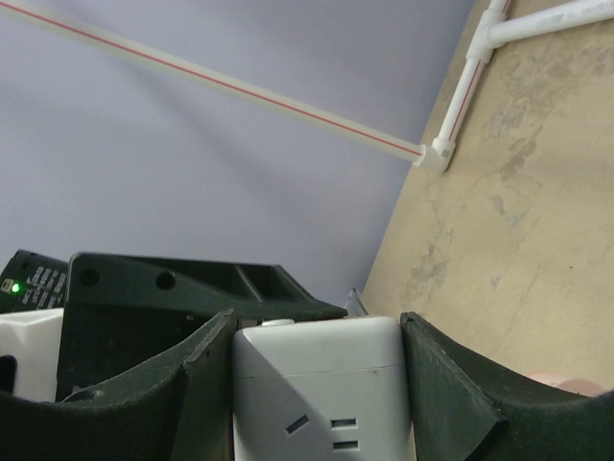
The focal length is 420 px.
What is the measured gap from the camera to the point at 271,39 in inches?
27.34

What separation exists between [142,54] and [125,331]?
42.9cm

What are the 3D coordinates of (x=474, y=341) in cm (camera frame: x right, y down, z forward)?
(18.6, 12.3, 45.1)

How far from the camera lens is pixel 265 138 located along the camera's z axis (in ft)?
2.405

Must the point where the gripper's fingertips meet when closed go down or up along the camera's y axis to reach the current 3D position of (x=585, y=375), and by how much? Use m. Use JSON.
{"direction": "down", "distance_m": 0.086}

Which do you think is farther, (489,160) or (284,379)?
(489,160)

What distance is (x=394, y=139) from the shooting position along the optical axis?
592 mm

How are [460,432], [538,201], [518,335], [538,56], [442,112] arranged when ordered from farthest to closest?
1. [442,112]
2. [538,56]
3. [538,201]
4. [518,335]
5. [460,432]

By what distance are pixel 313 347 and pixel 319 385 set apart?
0.41 inches

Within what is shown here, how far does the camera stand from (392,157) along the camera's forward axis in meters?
0.763

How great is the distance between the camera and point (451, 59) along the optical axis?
0.731 m

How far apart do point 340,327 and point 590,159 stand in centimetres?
36.7

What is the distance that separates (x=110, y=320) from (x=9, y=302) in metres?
0.089

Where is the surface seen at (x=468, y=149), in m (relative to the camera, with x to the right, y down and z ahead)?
(0.227, -0.114, 0.574)

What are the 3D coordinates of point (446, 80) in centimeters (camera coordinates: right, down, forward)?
(24.1, -25.9, 70.8)

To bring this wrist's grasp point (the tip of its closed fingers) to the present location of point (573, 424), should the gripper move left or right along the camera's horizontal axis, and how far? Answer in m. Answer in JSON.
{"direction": "right", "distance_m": 0.025}

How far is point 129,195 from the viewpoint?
733mm

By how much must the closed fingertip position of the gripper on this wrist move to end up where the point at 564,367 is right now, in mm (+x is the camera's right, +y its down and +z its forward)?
(211, 86, 186)

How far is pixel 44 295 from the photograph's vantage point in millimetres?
246

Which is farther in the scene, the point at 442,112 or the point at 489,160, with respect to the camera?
the point at 442,112

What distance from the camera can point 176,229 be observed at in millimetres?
756

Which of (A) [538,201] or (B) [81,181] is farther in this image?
(B) [81,181]

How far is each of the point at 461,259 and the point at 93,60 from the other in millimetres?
636

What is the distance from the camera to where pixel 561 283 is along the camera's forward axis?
0.361m

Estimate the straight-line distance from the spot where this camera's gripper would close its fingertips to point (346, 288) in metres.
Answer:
0.682

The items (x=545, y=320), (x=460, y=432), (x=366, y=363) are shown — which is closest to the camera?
(x=460, y=432)

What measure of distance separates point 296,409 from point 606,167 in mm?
369
